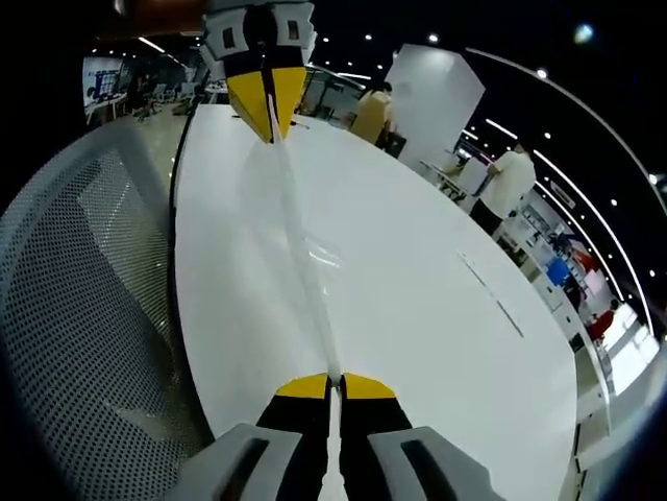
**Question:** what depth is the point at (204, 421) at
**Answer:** It's roughly 11.2 centimetres from the lens.

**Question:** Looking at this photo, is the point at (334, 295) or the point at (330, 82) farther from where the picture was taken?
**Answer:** The point at (330, 82) lies farther out.

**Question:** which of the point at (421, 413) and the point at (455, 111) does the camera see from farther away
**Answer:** The point at (455, 111) is further away.

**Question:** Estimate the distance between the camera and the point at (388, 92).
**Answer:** Around 205.3 centimetres.

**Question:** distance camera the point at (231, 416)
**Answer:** 12.4 centimetres or so.

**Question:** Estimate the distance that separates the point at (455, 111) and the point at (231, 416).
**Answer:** Around 332.3 centimetres, point to point.

